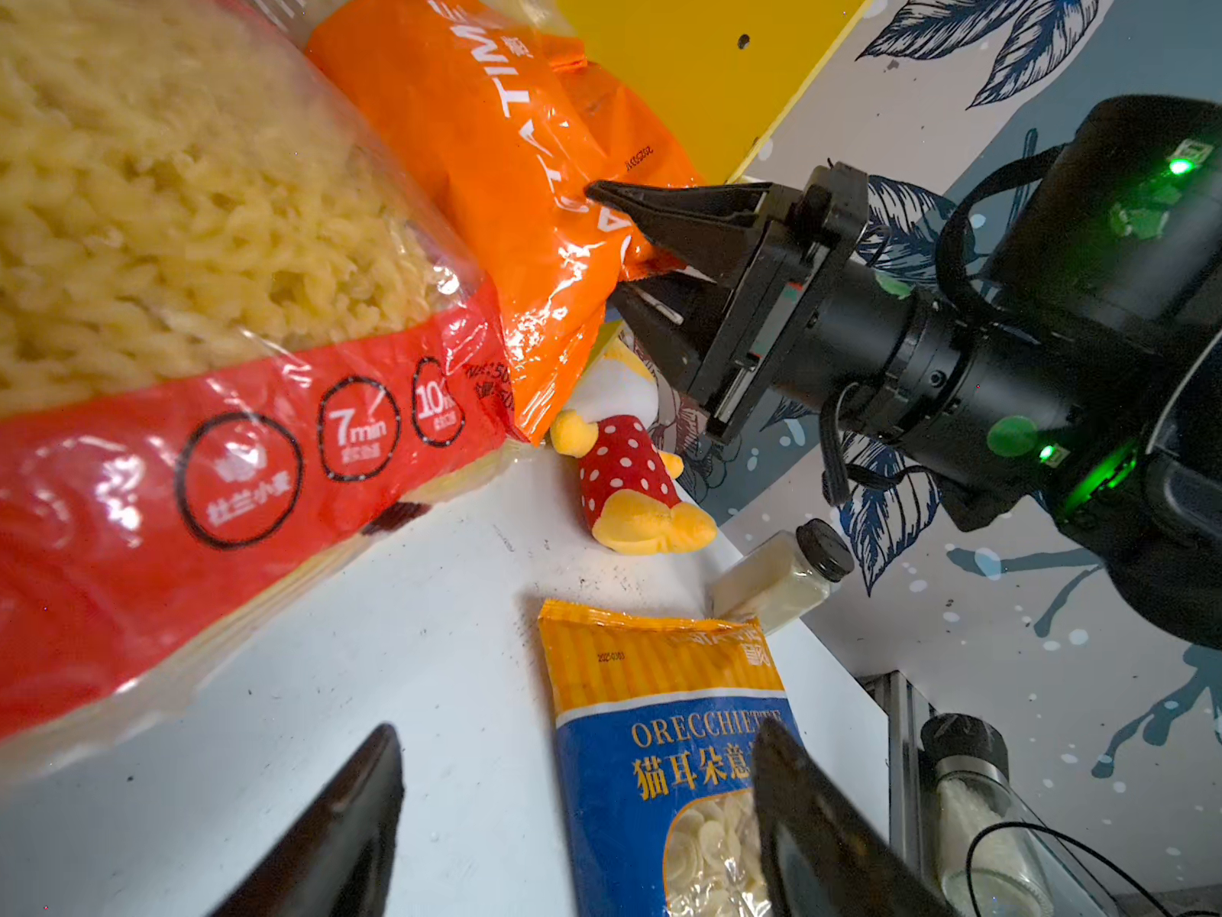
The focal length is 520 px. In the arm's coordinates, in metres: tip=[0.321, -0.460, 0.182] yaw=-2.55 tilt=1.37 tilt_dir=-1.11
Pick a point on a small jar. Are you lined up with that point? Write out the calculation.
Small jar: pixel (780, 568)
Where the gripper would land if it went straight down: below the image
Gap right in the image ~ 0.236 m
Gap up in the image ~ 0.191 m
Image right, in the arm's axes = (cos(yaw), sin(yaw)) = (cos(-2.55), sin(-2.55)) = (-0.830, -0.558)
Image up, in the arm's axes = (-sin(yaw), cos(yaw)) = (0.558, -0.830)
Move = gap right * image right + gap up * image up = 0.236 * (-0.830, -0.558) + 0.191 * (0.558, -0.830) = (-0.089, -0.290) m
Target = tip + move = (0.321, -0.460) + (-0.089, -0.290) = (0.232, -0.750) m
Distance to move = sqrt((-0.089)**2 + (-0.290)**2) = 0.303 m
Lined up (within 0.02 m)? 0.303 >= 0.02, so no
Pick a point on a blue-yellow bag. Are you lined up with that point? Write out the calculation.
Blue-yellow bag: pixel (654, 763)
Where the gripper would land if it went straight down: below the image
Gap right in the image ~ 0.132 m
Gap up in the image ~ 0.062 m
Image right, in the arm's axes = (cos(yaw), sin(yaw)) = (cos(-2.55), sin(-2.55)) = (-0.830, -0.558)
Image up, in the arm's axes = (-sin(yaw), cos(yaw)) = (0.558, -0.830)
Move = gap right * image right + gap up * image up = 0.132 * (-0.830, -0.558) + 0.062 * (0.558, -0.830) = (-0.075, -0.125) m
Target = tip + move = (0.321, -0.460) + (-0.075, -0.125) = (0.246, -0.585) m
Distance to move = sqrt((-0.075)**2 + (-0.125)**2) = 0.146 m
Lined up (within 0.02 m)? 0.146 >= 0.02, so no
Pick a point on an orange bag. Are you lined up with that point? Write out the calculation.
Orange bag: pixel (502, 159)
Where the gripper would land if it went straight down: below the image
Gap right in the image ~ -0.048 m
Gap up in the image ~ 0.165 m
Image right, in the arm's axes = (cos(yaw), sin(yaw)) = (cos(-2.55), sin(-2.55)) = (-0.830, -0.558)
Image up, in the arm's axes = (-sin(yaw), cos(yaw)) = (0.558, -0.830)
Move = gap right * image right + gap up * image up = -0.048 * (-0.830, -0.558) + 0.165 * (0.558, -0.830) = (0.132, -0.110) m
Target = tip + move = (0.321, -0.460) + (0.132, -0.110) = (0.453, -0.570) m
Distance to move = sqrt(0.132**2 + (-0.110)**2) = 0.172 m
Lined up (within 0.02 m)? 0.172 >= 0.02, so no
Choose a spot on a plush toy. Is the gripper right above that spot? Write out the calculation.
Plush toy: pixel (625, 484)
Where the gripper would land if it went straight down: below the image
Gap right in the image ~ 0.112 m
Gap up in the image ~ 0.215 m
Image right, in the arm's axes = (cos(yaw), sin(yaw)) = (cos(-2.55), sin(-2.55)) = (-0.830, -0.558)
Image up, in the arm's axes = (-sin(yaw), cos(yaw)) = (0.558, -0.830)
Move = gap right * image right + gap up * image up = 0.112 * (-0.830, -0.558) + 0.215 * (0.558, -0.830) = (0.027, -0.241) m
Target = tip + move = (0.321, -0.460) + (0.027, -0.241) = (0.348, -0.701) m
Distance to move = sqrt(0.027**2 + (-0.241)**2) = 0.243 m
Lined up (within 0.02 m)? 0.243 >= 0.02, so no
